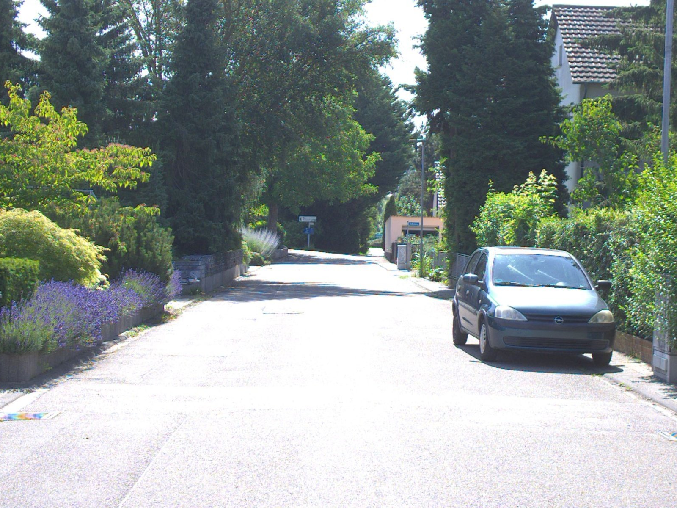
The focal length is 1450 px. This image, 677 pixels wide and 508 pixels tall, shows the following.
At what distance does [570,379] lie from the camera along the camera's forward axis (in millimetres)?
15916

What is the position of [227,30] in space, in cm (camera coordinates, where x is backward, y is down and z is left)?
(-4239, -649, 327)

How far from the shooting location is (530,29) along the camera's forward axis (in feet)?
144

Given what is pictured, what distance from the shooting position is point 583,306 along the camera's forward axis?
17.5m

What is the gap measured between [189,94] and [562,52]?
12121mm

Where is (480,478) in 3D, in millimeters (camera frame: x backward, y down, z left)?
(-9124, 1400, -894)

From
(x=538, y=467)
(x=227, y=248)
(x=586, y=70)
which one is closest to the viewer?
(x=538, y=467)

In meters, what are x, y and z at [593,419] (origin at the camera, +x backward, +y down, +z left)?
(-12.39, 1.40, -2.17)

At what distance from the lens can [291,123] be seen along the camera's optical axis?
43082 mm

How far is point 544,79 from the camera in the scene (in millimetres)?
42818

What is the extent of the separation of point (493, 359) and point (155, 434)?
7.72 metres

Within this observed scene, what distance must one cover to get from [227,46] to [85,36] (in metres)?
5.28

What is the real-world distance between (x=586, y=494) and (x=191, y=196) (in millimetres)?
31355

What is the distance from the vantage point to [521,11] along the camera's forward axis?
44.5 meters

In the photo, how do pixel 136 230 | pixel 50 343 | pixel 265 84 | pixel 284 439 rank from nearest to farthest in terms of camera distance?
pixel 284 439 < pixel 50 343 < pixel 136 230 < pixel 265 84

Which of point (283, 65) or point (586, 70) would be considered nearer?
point (283, 65)

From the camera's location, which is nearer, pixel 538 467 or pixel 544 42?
pixel 538 467

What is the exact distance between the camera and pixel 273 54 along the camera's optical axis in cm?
4217

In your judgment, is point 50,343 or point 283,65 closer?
point 50,343

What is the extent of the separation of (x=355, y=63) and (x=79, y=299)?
30.4 meters

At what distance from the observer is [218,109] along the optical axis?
131ft

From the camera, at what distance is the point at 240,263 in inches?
1790

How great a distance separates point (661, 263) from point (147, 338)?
732 centimetres
